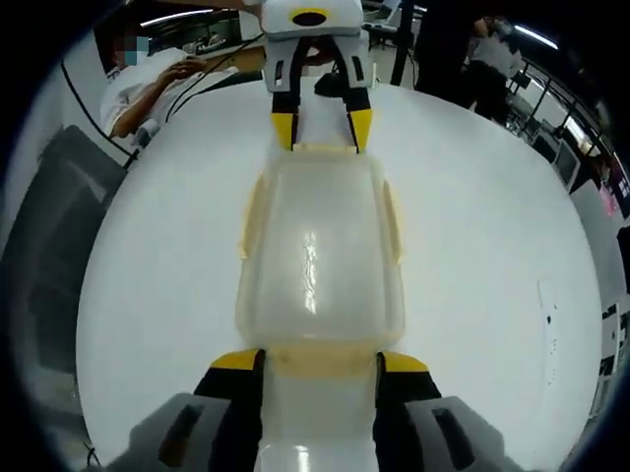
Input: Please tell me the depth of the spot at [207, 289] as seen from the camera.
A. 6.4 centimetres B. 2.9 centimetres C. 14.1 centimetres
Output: C
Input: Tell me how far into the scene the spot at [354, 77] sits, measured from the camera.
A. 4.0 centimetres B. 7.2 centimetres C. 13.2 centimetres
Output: C
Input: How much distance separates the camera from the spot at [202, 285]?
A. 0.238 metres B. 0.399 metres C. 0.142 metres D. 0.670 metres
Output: C
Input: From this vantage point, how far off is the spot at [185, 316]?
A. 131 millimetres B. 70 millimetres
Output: A
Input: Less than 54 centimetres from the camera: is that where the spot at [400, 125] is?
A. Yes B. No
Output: A
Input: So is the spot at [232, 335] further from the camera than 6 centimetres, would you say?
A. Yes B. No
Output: A
